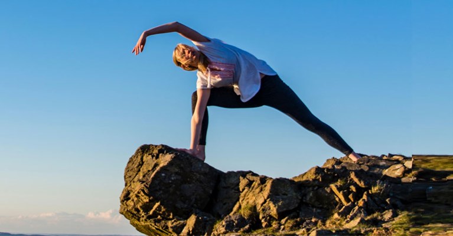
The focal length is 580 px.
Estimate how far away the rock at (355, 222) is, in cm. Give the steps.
Edges: (345, 228), (363, 218)
Actual span ≈ 28.4 cm
Span in pixels = √((363 - 345)² + (228 - 218)²) = 21 px
Distance from the camera = focal length × actual span / span in pixels = 580 × 28.4 / 21 = 784.4 cm
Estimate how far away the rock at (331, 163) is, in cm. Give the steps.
Edges: (321, 167), (341, 159)
Actual span ≈ 35.8 cm
Span in pixels = √((341 - 321)² + (167 - 159)²) = 22 px
Distance from the camera = focal length × actual span / span in pixels = 580 × 35.8 / 22 = 943.8 cm
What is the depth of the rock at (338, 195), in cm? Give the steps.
Edges: (331, 184), (348, 204)
Actual span ≈ 36.6 cm
Span in pixels = √((348 - 331)² + (204 - 184)²) = 26 px
Distance from the camera = focal length × actual span / span in pixels = 580 × 36.6 / 26 = 816.5 cm
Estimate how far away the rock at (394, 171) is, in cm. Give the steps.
Edges: (382, 173), (405, 169)
Actual span ≈ 36.6 cm
Span in pixels = √((405 - 382)² + (173 - 169)²) = 23 px
Distance from the camera = focal length × actual span / span in pixels = 580 × 36.6 / 23 = 923.0 cm
